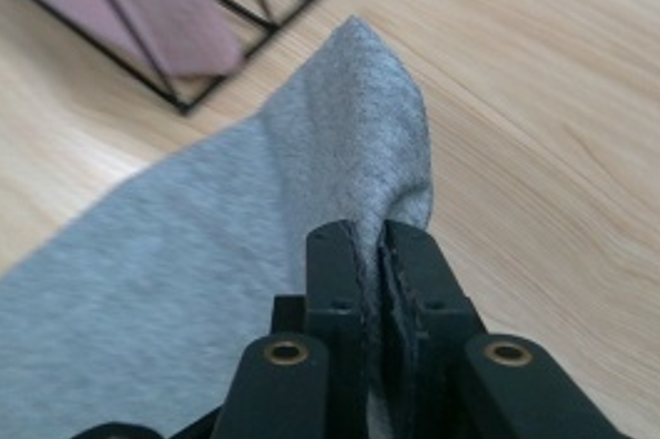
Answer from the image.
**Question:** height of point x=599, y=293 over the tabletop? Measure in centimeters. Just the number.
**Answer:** 0.0

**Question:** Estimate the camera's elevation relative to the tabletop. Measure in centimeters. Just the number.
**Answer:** 20.9

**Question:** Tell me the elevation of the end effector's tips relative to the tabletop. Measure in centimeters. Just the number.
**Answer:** 10.3

